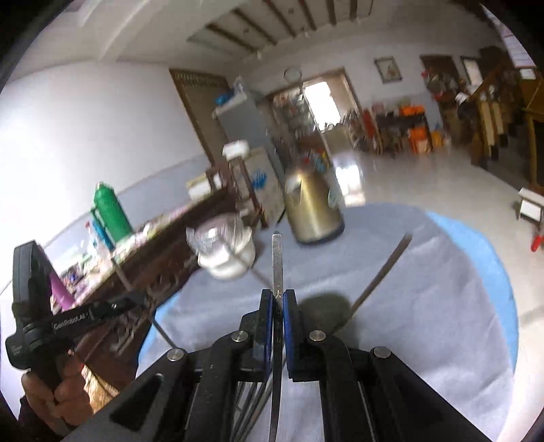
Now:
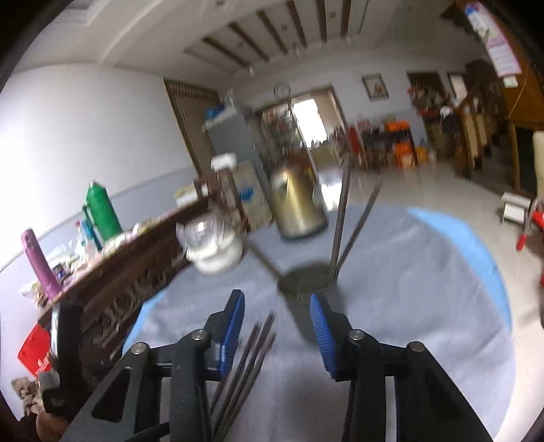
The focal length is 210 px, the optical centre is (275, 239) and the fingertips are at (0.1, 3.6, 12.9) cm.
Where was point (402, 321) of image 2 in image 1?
[414, 351]
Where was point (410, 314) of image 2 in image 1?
[424, 343]
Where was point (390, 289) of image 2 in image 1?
[405, 312]
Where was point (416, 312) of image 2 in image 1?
[429, 342]
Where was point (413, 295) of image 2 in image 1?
[428, 322]
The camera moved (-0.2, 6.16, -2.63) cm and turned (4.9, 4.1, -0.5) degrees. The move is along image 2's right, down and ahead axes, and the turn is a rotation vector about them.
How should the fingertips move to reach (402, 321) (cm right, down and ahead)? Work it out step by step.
Same point in image 1: (414, 351)
Lens distortion: too large to triangulate
Estimated depth: about 24.0 cm
Right of the camera: about 18.0 cm
Down from the camera: about 11.5 cm
From the fingertips = (right, down, depth) - fingertips = (18.0, 11.5, 24.0) - (0.1, 3.6, 12.9) = (17.9, 7.9, 11.1) cm
Between the fingers? no
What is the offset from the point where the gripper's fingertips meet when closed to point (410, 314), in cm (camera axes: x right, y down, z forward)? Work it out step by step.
Same point in image 1: (424, 343)
Lens distortion: too large to triangulate
Estimated depth: about 24.3 cm
Right of the camera: about 19.6 cm
Down from the camera: about 10.8 cm
From the fingertips = (right, down, depth) - fingertips = (19.6, 10.8, 24.3) - (0.1, 3.6, 12.9) = (19.5, 7.2, 11.4) cm
Between the fingers? no
